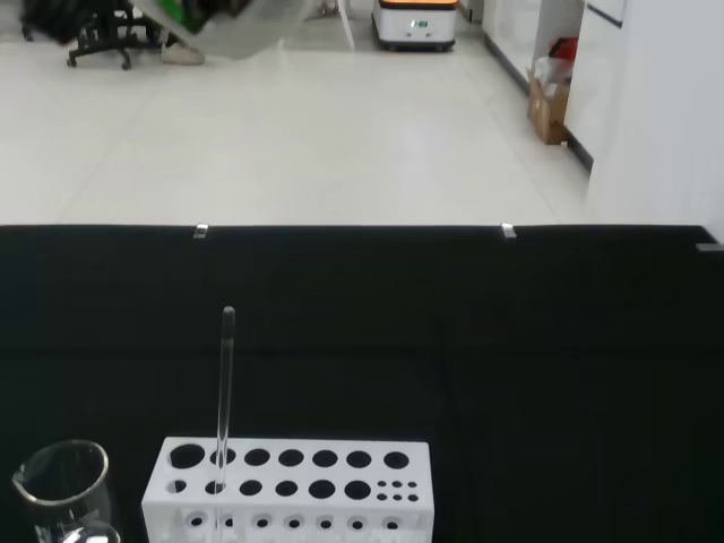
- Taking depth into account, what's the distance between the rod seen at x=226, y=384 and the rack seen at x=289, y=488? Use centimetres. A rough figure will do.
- 11 centimetres
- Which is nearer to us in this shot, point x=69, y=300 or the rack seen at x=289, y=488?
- the rack seen at x=289, y=488
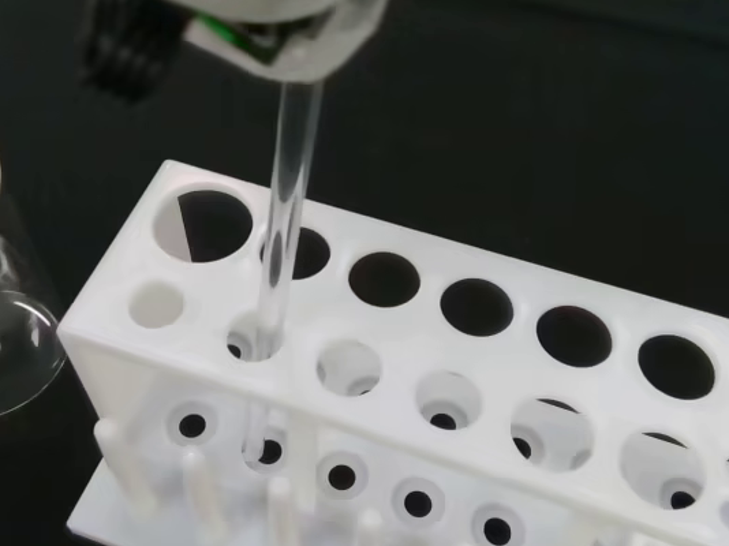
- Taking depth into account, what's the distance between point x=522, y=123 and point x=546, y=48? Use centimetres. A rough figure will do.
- 6 centimetres
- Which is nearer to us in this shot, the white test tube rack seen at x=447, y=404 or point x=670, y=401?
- point x=670, y=401
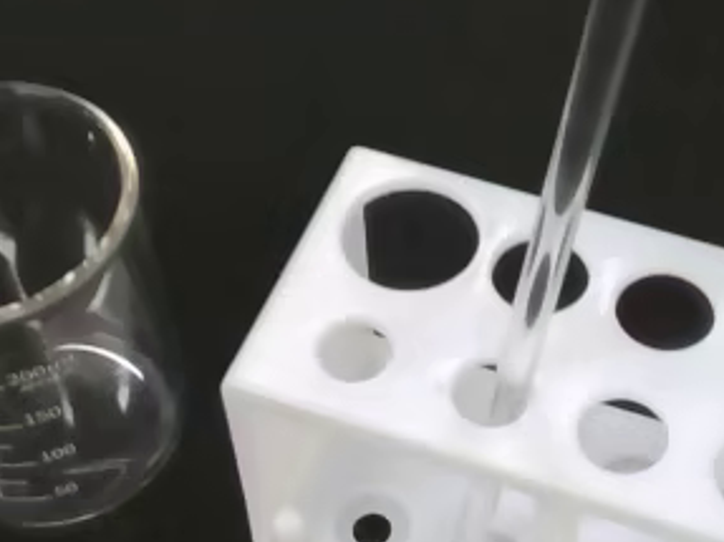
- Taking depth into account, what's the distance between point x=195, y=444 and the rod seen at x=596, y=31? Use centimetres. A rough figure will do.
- 21 centimetres
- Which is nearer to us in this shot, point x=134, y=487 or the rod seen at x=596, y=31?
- the rod seen at x=596, y=31
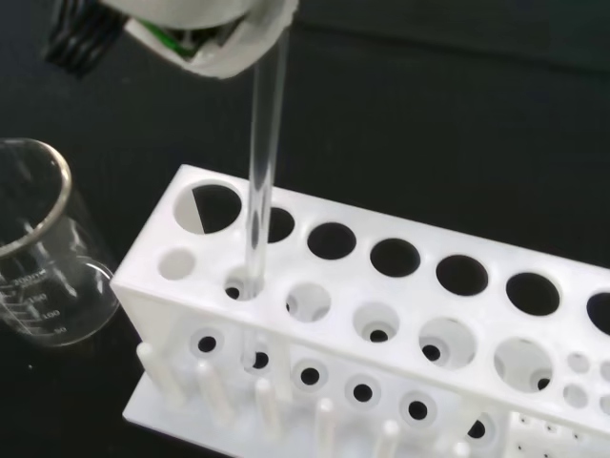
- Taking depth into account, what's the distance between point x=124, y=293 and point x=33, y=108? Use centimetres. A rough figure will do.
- 25 centimetres
